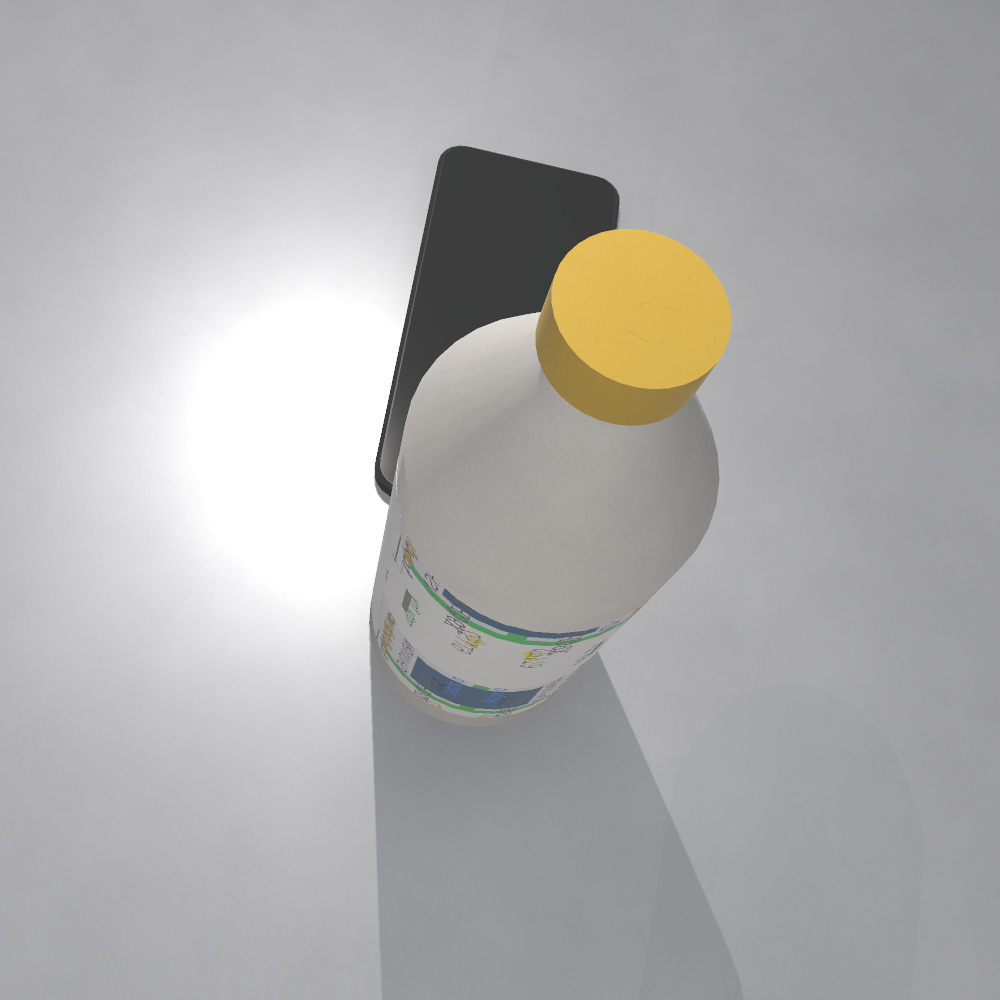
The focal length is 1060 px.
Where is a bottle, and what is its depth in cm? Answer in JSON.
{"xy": [550, 481], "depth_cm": 19.2}
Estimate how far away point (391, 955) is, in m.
0.300
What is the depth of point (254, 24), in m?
0.418
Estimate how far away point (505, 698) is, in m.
0.289
